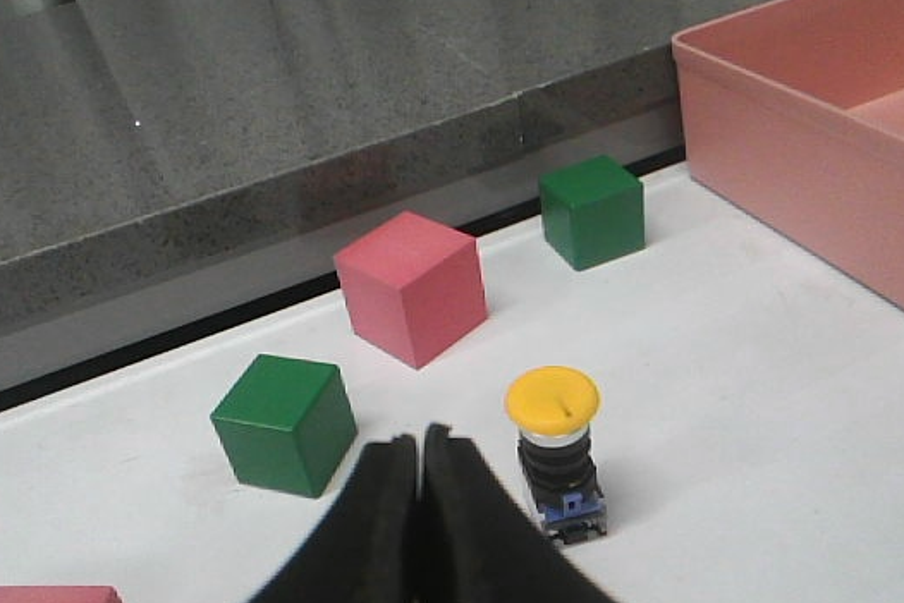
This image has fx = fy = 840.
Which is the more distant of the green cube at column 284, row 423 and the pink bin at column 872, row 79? pink bin
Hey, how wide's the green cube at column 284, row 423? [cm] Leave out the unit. 7.4
